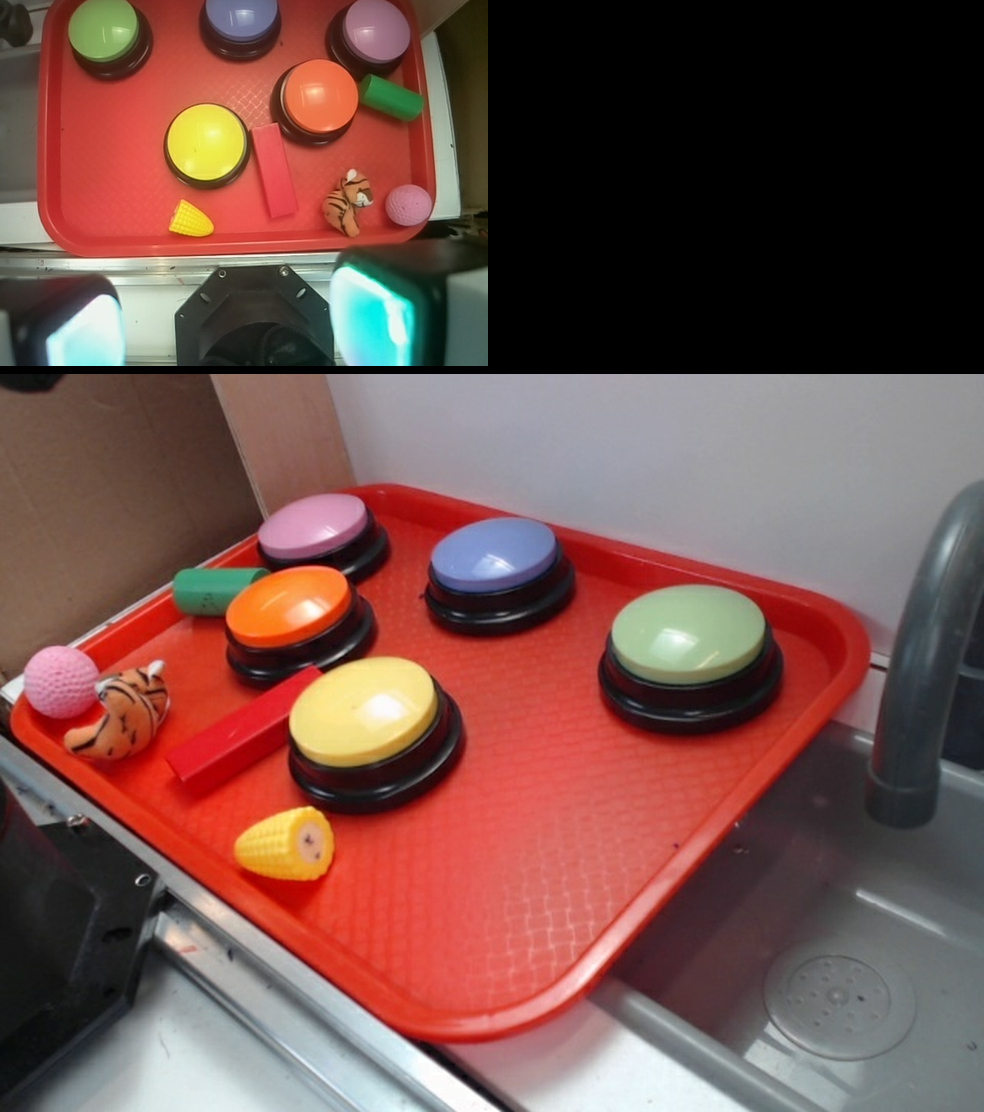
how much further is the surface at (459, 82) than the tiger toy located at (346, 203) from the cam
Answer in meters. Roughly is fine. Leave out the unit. 0.05
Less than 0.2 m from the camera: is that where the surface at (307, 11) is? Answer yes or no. no
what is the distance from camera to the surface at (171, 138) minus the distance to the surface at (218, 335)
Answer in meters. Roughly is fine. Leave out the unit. 0.06
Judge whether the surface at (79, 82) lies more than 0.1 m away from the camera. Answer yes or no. yes
